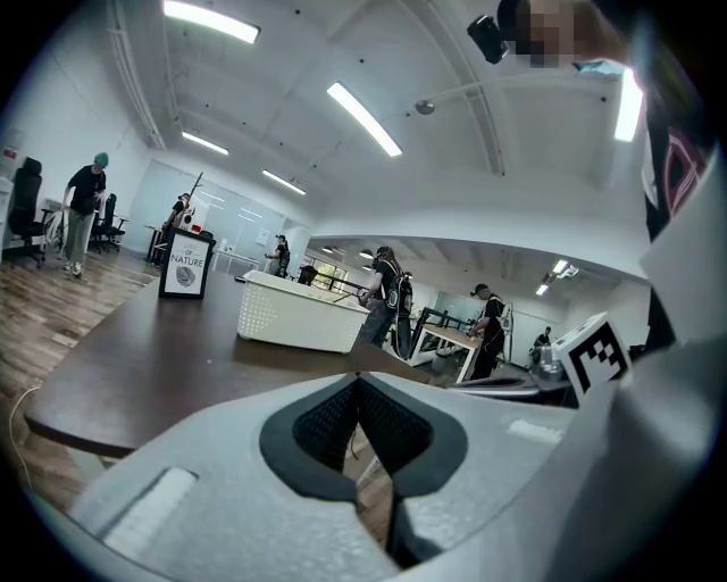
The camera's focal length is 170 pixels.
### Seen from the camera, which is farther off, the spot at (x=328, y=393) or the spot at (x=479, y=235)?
The spot at (x=479, y=235).

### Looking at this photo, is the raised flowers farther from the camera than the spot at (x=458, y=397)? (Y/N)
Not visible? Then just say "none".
none

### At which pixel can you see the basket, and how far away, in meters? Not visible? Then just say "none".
(x=299, y=313), 0.41 metres

